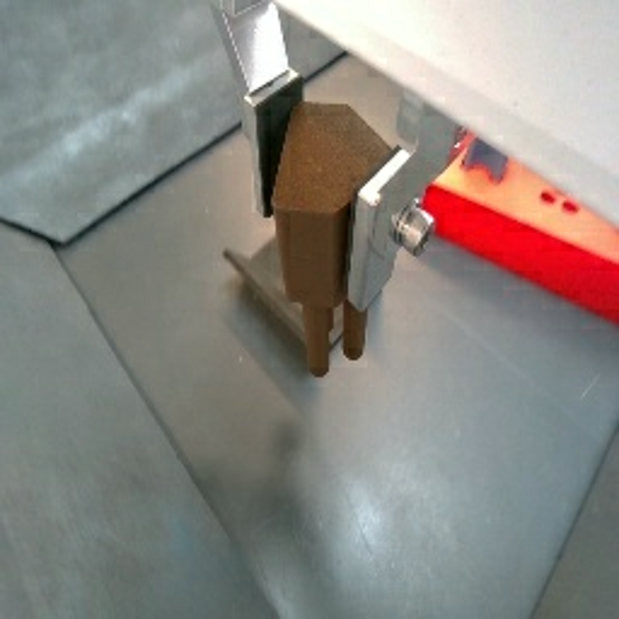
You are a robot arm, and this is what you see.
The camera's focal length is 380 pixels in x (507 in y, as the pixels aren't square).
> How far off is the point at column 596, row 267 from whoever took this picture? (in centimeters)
Somewhere near 33.5 centimeters.
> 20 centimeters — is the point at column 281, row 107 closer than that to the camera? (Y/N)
Y.
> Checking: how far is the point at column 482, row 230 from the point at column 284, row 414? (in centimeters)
Best guess: 24.2 centimeters.
